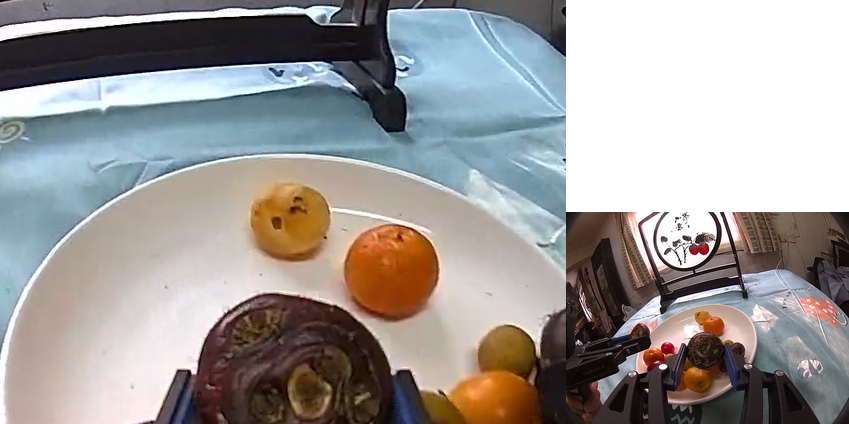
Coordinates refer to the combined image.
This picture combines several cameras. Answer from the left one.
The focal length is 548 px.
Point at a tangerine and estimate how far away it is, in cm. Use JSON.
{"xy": [391, 271], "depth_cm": 24.2}
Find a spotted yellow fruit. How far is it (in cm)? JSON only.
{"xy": [289, 222], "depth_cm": 26.2}
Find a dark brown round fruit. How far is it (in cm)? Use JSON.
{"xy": [294, 391], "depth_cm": 10.5}
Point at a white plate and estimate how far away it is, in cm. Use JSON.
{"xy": [78, 338], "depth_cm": 21.6}
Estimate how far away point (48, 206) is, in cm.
28.8
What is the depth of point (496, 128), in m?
0.41
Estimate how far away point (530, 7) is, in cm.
113.3
